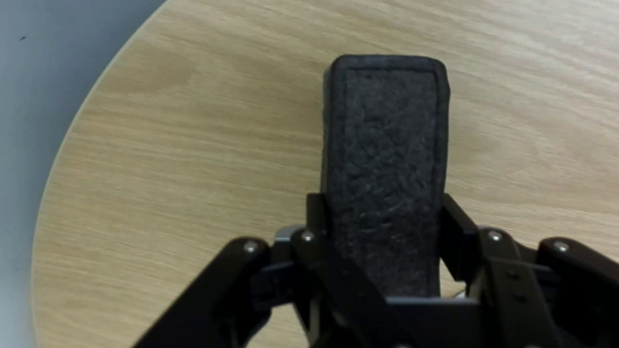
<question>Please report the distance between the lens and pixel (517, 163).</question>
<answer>approx. 9.3 inches</answer>
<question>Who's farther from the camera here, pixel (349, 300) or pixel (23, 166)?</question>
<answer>pixel (23, 166)</answer>
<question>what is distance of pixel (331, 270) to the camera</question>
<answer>approx. 3.9 inches</answer>
